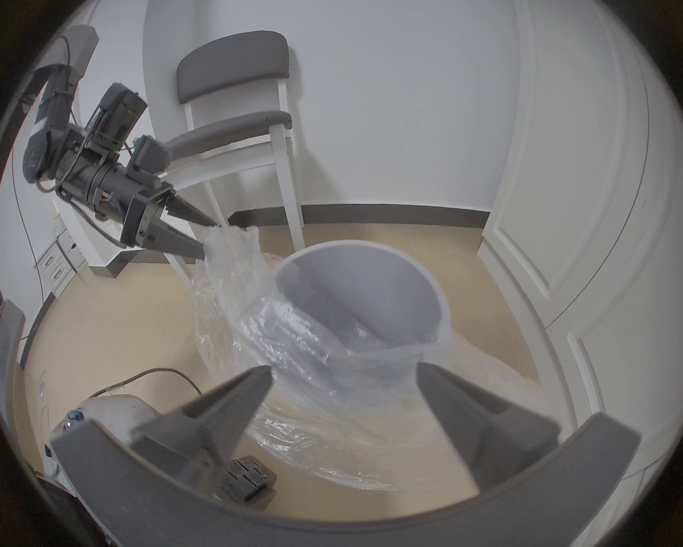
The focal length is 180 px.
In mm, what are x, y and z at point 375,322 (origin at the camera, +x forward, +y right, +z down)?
(355, 67, 94)

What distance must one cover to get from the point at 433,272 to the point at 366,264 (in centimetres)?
37.5

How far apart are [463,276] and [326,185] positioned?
0.618 metres

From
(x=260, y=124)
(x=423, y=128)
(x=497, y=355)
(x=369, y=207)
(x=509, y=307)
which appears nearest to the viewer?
(x=260, y=124)

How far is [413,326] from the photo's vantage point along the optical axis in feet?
0.827

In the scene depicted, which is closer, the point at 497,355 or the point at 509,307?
the point at 497,355

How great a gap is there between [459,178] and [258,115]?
2.460 ft

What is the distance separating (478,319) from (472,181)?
22.84 inches

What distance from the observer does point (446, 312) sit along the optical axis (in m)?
0.180

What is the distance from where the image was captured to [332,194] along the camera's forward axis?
2.411 ft

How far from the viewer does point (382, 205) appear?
0.747 m

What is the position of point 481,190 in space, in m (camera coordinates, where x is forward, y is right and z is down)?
(0.638, 0.615, -0.365)

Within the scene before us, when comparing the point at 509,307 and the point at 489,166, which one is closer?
the point at 509,307

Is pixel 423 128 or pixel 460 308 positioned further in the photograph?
pixel 423 128

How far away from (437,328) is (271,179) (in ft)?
2.617

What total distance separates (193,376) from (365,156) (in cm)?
87.2

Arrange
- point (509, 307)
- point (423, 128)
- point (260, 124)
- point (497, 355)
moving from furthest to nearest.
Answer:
point (423, 128) > point (509, 307) > point (497, 355) > point (260, 124)

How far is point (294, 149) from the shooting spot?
2.008 ft

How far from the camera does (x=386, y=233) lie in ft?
2.457

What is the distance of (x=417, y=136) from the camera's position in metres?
0.541

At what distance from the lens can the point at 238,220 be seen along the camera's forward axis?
2.696 feet

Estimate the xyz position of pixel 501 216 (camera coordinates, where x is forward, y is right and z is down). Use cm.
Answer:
(44.7, 50.4, -18.2)

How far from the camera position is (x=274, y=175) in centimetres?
68.5
